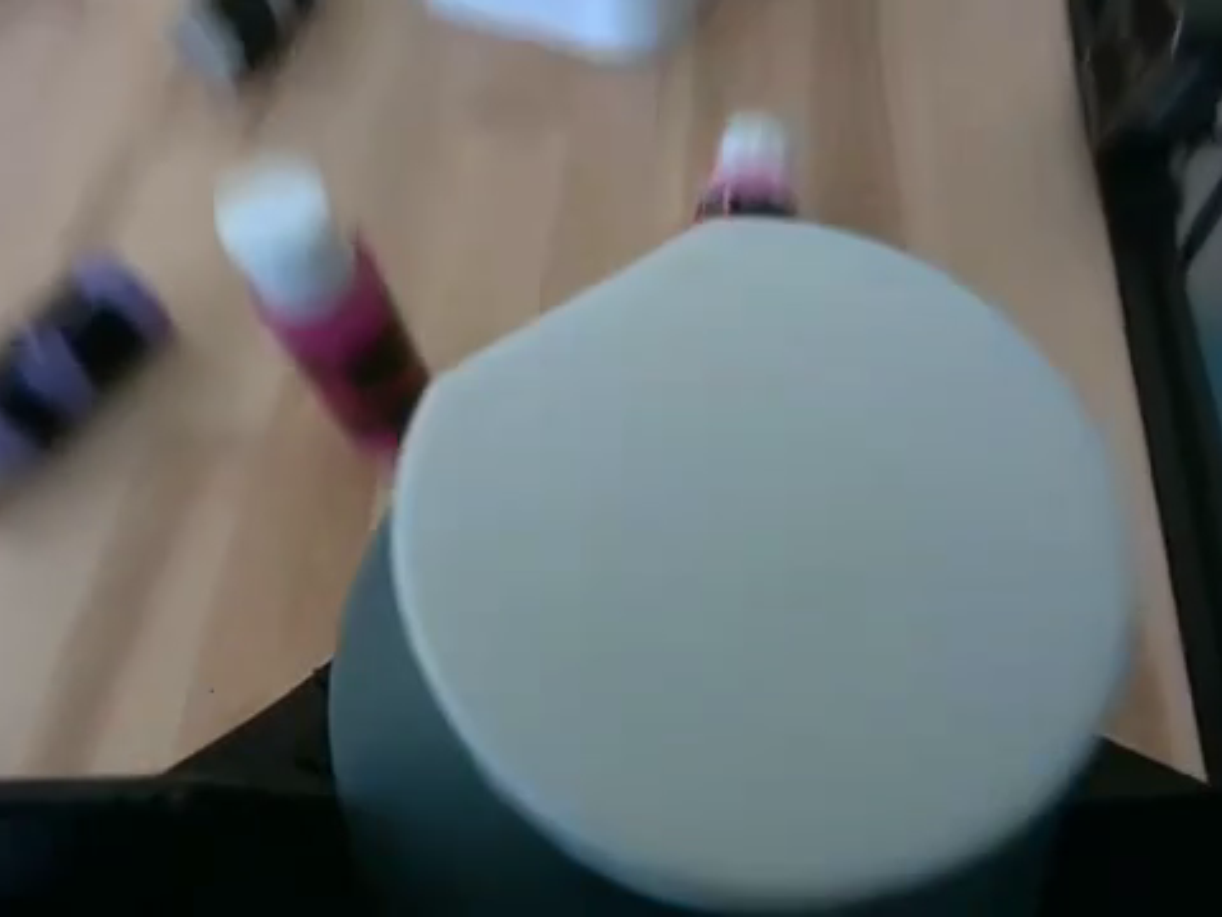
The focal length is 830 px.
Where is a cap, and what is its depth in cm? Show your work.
Location: (288, 245)
Edge pixels: (235, 264), (332, 219)
Apparent size = sqrt((332 - 235)^2 + (264 - 219)^2) = 107 px
Real size: about 2.5 cm
Distance from the camera = focal length * real size / apparent size = 830 * 2.5 / 107 = 19.4 cm
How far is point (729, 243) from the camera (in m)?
0.061
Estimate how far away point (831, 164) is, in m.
0.301
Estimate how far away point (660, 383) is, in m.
0.056
